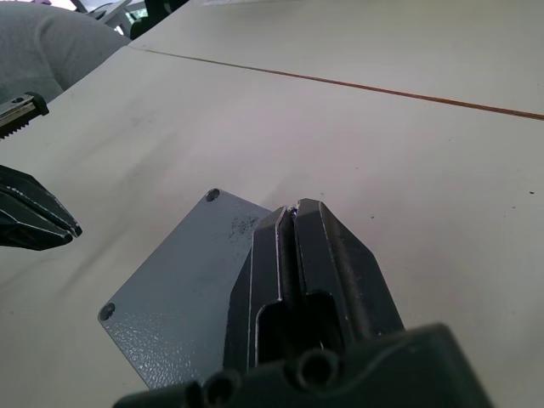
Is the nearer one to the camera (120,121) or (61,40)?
(120,121)

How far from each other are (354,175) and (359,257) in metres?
0.139

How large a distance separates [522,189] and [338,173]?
96mm

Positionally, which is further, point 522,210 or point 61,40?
point 61,40

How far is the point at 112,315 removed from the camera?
0.379 feet

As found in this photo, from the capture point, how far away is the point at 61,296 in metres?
0.204

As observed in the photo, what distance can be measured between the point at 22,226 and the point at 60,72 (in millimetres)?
819

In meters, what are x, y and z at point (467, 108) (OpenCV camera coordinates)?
(0.130, -0.063, 0.222)

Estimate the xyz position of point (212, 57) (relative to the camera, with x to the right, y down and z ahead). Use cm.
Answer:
(-7.0, -16.7, 38.1)

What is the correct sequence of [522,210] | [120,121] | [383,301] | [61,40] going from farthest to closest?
[61,40], [120,121], [522,210], [383,301]

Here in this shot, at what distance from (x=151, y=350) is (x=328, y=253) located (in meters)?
0.069

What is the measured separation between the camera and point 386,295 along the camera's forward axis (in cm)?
6.2

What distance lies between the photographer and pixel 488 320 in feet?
0.436

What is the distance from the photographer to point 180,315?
0.107m

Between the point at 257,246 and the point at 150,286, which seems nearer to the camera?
the point at 257,246

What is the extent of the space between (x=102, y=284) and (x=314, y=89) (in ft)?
0.704

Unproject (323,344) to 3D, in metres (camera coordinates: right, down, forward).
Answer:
(0.010, 0.028, 0.066)

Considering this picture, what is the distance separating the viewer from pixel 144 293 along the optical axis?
0.117 m

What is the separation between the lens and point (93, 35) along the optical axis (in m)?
0.813

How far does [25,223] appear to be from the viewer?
15.4cm

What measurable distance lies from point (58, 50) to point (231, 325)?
0.951 m

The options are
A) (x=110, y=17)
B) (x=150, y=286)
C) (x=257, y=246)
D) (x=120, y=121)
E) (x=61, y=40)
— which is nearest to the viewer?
(x=257, y=246)

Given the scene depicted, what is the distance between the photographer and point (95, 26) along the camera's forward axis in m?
0.831
